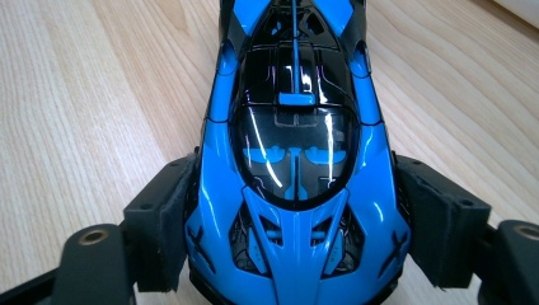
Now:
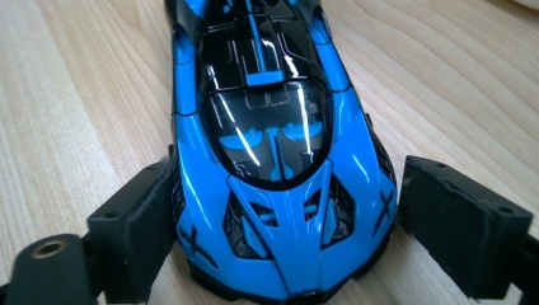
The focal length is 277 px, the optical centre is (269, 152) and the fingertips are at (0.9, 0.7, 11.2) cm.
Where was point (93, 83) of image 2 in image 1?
[146, 82]
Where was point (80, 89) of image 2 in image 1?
[134, 88]
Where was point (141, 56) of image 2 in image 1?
[190, 60]
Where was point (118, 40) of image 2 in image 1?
[168, 43]
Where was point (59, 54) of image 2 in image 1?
[114, 53]
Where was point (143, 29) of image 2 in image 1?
[190, 34]
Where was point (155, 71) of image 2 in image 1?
[203, 74]
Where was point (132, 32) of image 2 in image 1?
[181, 36]
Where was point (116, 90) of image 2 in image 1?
[167, 90]
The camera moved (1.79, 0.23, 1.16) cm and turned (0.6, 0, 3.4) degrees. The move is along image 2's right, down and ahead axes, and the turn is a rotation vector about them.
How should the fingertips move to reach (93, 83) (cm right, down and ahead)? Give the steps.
Match in image 1: (146, 82)
Lens distortion: small
Corrected for the turn = (146, 82) rotated by (-0.6, 0, -3.4) degrees = (142, 92)
Disparity in x = 142 − 93 = 49 px
Pixels from centre = 142 − 269 = -127 px
Depth = (focal length × move right − pixels from centre × move ahead) ÷ disparity = (277 × 1.79 − (-127) × 1.16) ÷ 49 = (495.83 − (-147.32)) ÷ 49 = 643.15 ÷ 49 = 13.1 cm
Right of the camera = (x − centre x) × depth ÷ focal length = (93 − 269) × 13.1 ÷ 277 = -8.3 cm
Down from the camera = (y − centre y) × depth ÷ focal length = (83 − 152) × 13.1 ÷ 277 = -3.3 cm
Offset = (right, down, depth) − fingertips = (-8.3, -3.3, 13.1) − (0.9, 0.7, 11.2) = (-9.2, -4.0, 1.9) cm
Between the fingers? no
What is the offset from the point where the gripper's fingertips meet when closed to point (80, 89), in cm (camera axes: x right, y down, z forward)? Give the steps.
Match in image 1: (134, 88)
Lens distortion: small
Corrected for the turn = (134, 88) rotated by (-0.6, 0, -3.4) degrees = (131, 99)
Disparity in x = 131 − 80 = 51 px
Pixels from centre = 131 − 269 = -138 px
Depth = (focal length × move right − pixels from centre × move ahead) ÷ disparity = (277 × 1.79 − (-138) × 1.16) ÷ 51 = (495.83 − (-160.08)) ÷ 51 = 655.91 ÷ 51 = 12.9 cm
Right of the camera = (x − centre x) × depth ÷ focal length = (80 − 269) × 12.9 ÷ 277 = -8.8 cm
Down from the camera = (y − centre y) × depth ÷ focal length = (89 − 152) × 12.9 ÷ 277 = -2.9 cm
Offset = (right, down, depth) − fingertips = (-8.8, -2.9, 12.9) − (0.9, 0.7, 11.2) = (-9.7, -3.6, 1.7) cm
Between the fingers? no
